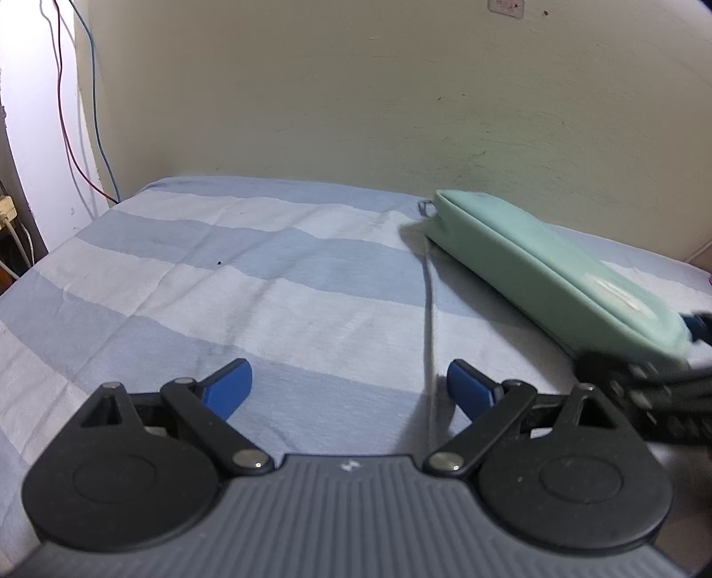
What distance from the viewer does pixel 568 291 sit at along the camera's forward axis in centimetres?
14.5

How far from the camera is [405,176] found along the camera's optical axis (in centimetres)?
28.9

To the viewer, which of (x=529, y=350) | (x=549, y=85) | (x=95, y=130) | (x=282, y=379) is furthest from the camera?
(x=95, y=130)

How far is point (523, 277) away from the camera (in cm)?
16.7

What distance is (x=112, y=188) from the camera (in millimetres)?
347

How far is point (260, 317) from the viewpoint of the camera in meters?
0.160

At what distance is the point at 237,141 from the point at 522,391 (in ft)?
1.046

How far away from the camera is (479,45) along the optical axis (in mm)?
196

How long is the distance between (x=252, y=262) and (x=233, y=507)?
16.3 centimetres

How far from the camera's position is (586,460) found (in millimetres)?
49

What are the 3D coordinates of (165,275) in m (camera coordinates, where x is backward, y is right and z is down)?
(-0.180, -0.115, -0.009)

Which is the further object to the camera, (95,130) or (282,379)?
(95,130)

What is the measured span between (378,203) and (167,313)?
0.610 feet

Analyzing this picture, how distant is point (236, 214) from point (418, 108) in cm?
17.5

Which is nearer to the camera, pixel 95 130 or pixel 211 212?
pixel 211 212

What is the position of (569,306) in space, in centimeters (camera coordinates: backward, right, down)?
(-14.6, 11.4, 0.8)

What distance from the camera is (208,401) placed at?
9.5 centimetres

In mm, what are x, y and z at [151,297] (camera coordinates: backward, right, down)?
(-165, -116, 4)

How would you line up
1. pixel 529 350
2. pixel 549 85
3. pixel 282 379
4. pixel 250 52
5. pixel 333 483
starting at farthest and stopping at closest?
pixel 250 52 → pixel 549 85 → pixel 529 350 → pixel 282 379 → pixel 333 483

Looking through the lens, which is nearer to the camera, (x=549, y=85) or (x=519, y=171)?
(x=549, y=85)

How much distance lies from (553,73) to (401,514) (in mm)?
310

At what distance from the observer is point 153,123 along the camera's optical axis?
0.928 feet
